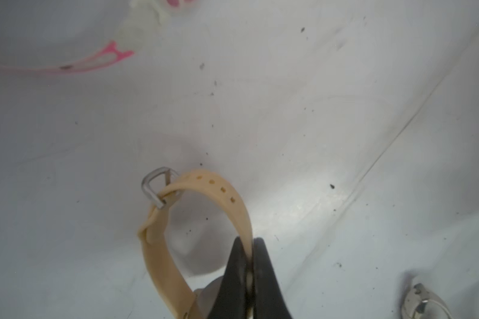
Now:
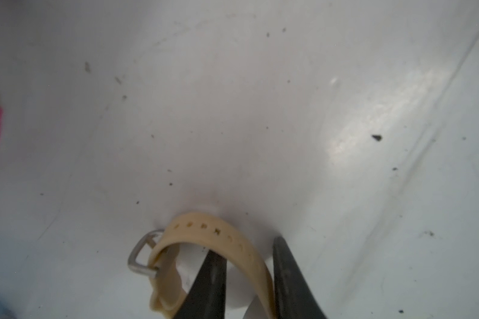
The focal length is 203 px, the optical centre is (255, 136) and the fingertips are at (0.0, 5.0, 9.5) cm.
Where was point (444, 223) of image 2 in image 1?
[349, 259]
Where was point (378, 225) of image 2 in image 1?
[314, 249]
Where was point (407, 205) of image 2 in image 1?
[334, 239]
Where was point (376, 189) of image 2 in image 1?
[321, 221]
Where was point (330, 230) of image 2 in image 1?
[286, 244]
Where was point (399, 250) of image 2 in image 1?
[320, 274]
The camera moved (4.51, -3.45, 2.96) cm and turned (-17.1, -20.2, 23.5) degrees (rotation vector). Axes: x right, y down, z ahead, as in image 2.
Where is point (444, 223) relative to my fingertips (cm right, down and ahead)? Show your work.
Same point in image 1: (349, 259)
Lens distortion: small, but non-square pixels can throw off triangulation
Depth by eye ~ 8.3 cm
Right of the camera ~ 7.8 cm
Down from the camera ~ 3.4 cm
Offset = (right, down, depth) - fingertips = (7.8, 3.4, 8.3) - (0.0, 5.0, 9.5) = (7.8, -1.6, -1.2) cm
If I closed now, would that point be between the fingertips? no
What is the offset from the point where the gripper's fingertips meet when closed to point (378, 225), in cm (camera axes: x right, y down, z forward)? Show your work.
Same point in image 1: (314, 249)
Lens distortion: small
With the camera's turn undone = (314, 249) rotated by (17.1, 20.2, -23.5) degrees = (427, 145)
Parallax in y = 145 - 225 = -80 px
Pixels from centre = 145 - 136 = 9 px
Depth = (focal length * move down - pixels from centre * move ahead) / parallax = (203 * (-3.45) - 9 * 2.96) / (-80) = (-700.35 - 26.64) / (-80) = -726.99 / (-80) = 9.1 cm
Right of the camera ~ 5.5 cm
Down from the camera ~ 3.8 cm
Offset = (right, down, depth) - fingertips = (5.5, 3.8, 9.1) - (0.0, 5.0, 9.5) = (5.5, -1.2, -0.4) cm
If I closed now, would that point be between the fingertips? no
